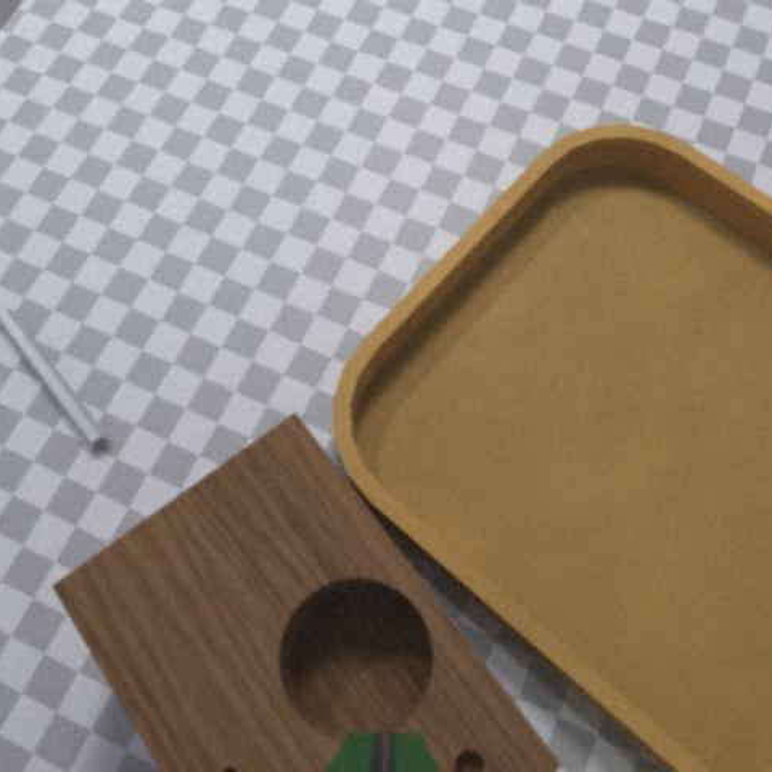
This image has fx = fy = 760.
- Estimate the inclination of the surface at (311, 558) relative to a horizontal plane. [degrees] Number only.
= 0
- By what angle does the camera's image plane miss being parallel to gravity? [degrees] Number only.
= 71
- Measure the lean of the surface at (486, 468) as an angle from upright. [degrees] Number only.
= 90
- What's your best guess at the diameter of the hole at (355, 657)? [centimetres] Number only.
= 3.8
